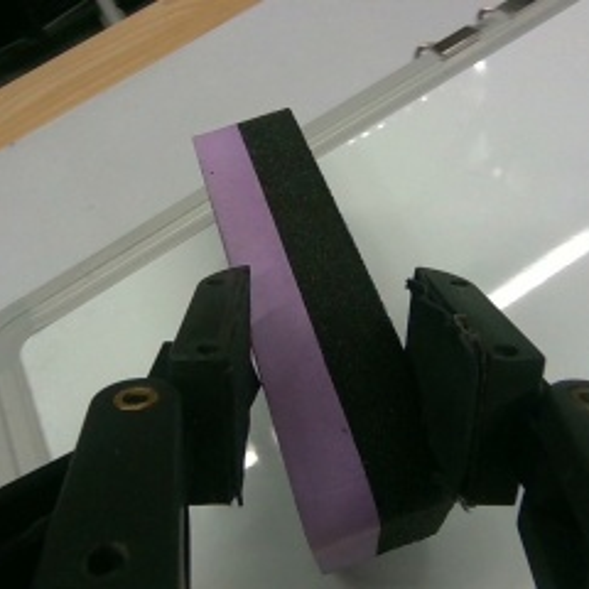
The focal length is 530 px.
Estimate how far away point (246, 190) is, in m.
0.103
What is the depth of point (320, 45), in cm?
24.7
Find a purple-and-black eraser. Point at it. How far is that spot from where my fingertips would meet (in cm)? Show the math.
Where the fingertips would meet: at (327, 330), depth ≈ 11.4 cm
Purple-and-black eraser: at (374, 501), depth ≈ 7.8 cm
Ahead = object depth - fingertip depth = 7.8 - 11.4 = -3.6 cm
Right of the fingertips ≈ 0.4 cm
Down from the fingertips ≈ 2.3 cm
Distance = sqrt(ahead^2 + right^2 + down^2) = sqrt((-3.6)^2 + 0.4^2 + 2.3^2) = 4.3 cm
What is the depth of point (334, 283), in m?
0.095
